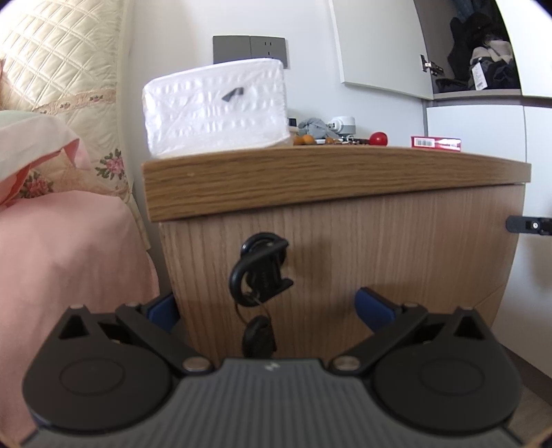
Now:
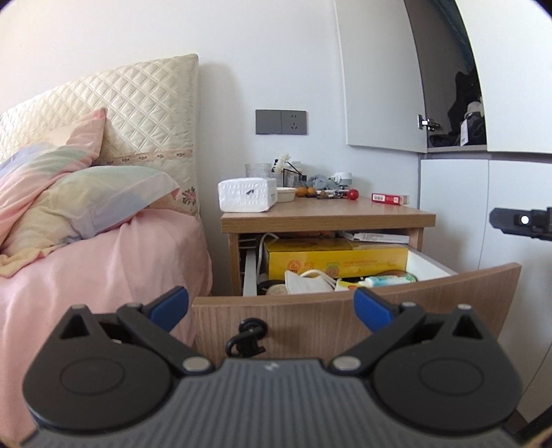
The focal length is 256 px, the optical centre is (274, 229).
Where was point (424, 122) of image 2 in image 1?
[428, 64]
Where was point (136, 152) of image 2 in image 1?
[33, 107]
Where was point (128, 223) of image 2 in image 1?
out of view
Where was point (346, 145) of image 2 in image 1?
[341, 83]
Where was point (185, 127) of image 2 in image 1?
[105, 58]
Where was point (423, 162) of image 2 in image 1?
[429, 110]
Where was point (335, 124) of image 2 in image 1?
[325, 56]
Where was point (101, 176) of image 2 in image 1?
out of view
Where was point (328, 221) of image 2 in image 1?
[447, 167]
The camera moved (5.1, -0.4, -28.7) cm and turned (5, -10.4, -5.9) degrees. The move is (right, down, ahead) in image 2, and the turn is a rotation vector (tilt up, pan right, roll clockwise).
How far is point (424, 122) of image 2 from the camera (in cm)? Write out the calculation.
Match in image 1: (428, 64)
Lens distortion: too large to triangulate
Depth ≈ 79.0 cm
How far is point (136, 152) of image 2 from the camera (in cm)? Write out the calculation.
Match in image 1: (33, 107)
Lens distortion: too large to triangulate
Depth ≈ 61.4 cm
